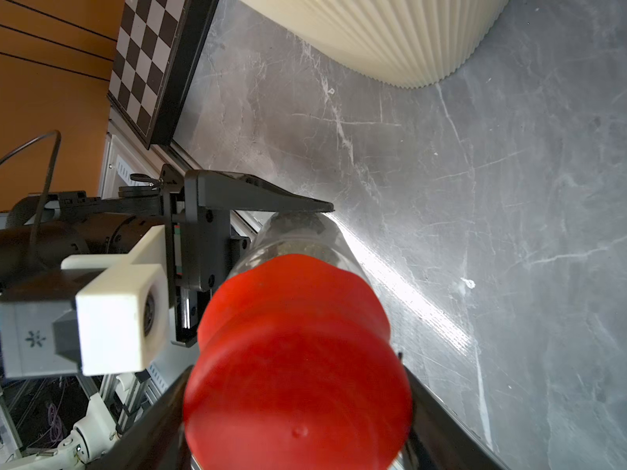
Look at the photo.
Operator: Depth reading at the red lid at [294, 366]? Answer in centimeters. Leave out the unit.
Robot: 6.5
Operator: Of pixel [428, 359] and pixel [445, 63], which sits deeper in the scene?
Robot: pixel [428, 359]
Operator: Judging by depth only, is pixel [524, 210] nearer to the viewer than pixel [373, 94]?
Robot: yep
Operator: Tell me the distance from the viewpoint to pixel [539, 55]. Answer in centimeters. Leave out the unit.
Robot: 23.0
